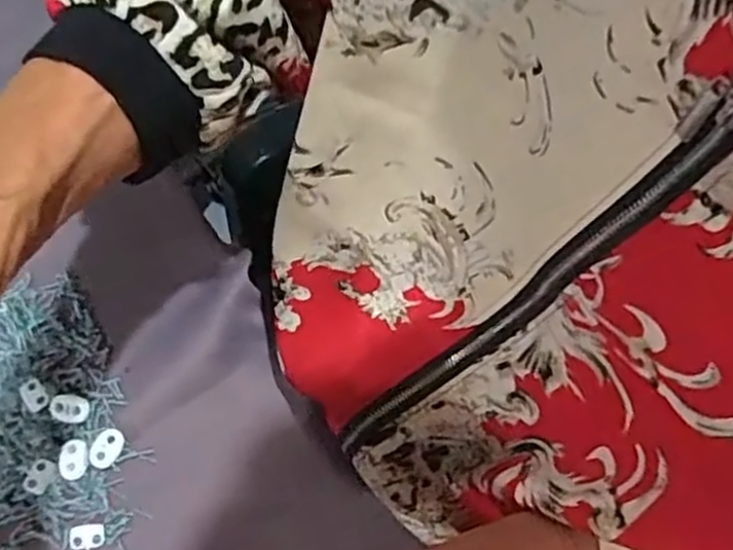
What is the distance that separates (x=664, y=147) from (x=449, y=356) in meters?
0.152

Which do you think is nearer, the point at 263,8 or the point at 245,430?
the point at 263,8

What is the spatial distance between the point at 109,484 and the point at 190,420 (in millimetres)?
56

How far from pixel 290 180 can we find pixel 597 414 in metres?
0.171

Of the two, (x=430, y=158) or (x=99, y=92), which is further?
(x=430, y=158)

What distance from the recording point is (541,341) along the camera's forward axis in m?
0.320

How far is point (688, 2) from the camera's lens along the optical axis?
0.208 meters

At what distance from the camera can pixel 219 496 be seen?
398mm

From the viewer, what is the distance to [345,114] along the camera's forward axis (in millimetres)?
316

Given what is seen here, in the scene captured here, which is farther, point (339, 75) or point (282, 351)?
point (282, 351)

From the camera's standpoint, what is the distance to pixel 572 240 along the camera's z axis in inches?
10.89

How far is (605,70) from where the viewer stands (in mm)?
243

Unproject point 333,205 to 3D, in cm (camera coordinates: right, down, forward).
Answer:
(-1.6, -3.3, 35.3)

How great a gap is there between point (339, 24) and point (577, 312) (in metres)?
0.141

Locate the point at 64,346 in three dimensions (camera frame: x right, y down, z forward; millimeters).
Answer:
(-177, 42, 417)

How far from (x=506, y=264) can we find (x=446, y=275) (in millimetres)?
35

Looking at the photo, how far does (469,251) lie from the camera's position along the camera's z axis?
33.6 cm

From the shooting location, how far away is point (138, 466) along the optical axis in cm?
39.4

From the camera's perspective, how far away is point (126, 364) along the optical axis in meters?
0.416

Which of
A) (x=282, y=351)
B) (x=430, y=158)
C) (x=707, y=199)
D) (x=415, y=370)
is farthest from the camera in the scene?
(x=282, y=351)

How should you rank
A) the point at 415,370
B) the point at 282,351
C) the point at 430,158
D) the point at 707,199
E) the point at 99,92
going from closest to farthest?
the point at 707,199, the point at 99,92, the point at 430,158, the point at 415,370, the point at 282,351

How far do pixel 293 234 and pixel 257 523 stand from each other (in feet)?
0.533

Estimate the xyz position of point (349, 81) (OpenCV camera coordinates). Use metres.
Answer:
(-0.008, -0.077, 0.303)
